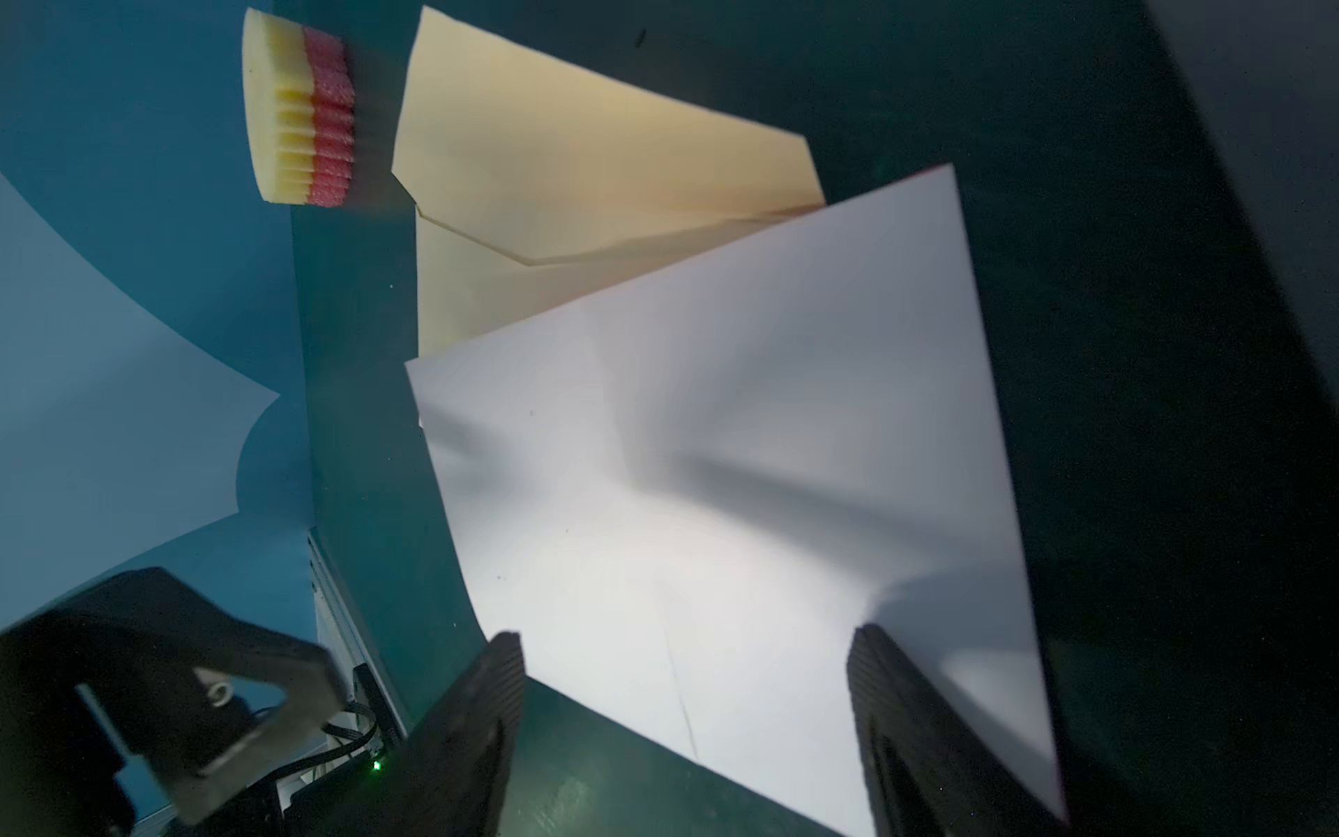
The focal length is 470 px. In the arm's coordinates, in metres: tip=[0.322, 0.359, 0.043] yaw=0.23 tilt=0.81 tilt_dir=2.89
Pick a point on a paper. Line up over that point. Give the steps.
Paper: at (718, 448)
Going straight down, the gripper lands at: (751, 603)
Error right in the picture ≈ -0.008 m
Error up in the picture ≈ 0.035 m
Picture right, in the arm's axes = (cos(yaw), sin(yaw)) = (cos(0.23), sin(0.23)) = (0.974, 0.228)
Picture up, in the arm's axes = (-sin(yaw), cos(yaw)) = (-0.228, 0.974)
Move = error right · picture right + error up · picture up = -0.008 · (0.974, 0.228) + 0.035 · (-0.228, 0.974) = (-0.016, 0.032) m
Target = tip + move = (0.322, 0.359) + (-0.016, 0.032) = (0.306, 0.391) m
Length of the move = √((-0.016)² + 0.032²) = 0.036 m
Lined up before moving (within 0.02 m)? 0.036 ≥ 0.02, so no
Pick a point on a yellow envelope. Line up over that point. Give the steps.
Yellow envelope: at (574, 181)
Going straight down, the gripper lands at: (751, 603)
Error right in the picture ≈ -0.057 m
Error up in the picture ≈ 0.101 m
Picture right, in the arm's axes = (cos(yaw), sin(yaw)) = (cos(0.23), sin(0.23)) = (0.974, 0.228)
Picture up, in the arm's axes = (-sin(yaw), cos(yaw)) = (-0.228, 0.974)
Move = error right · picture right + error up · picture up = -0.057 · (0.974, 0.228) + 0.101 · (-0.228, 0.974) = (-0.079, 0.085) m
Target = tip + move = (0.322, 0.359) + (-0.079, 0.085) = (0.243, 0.444) m
Length of the move = √((-0.079)² + 0.085²) = 0.116 m
Lined up before moving (within 0.02 m)? 0.116 ≥ 0.02, so no
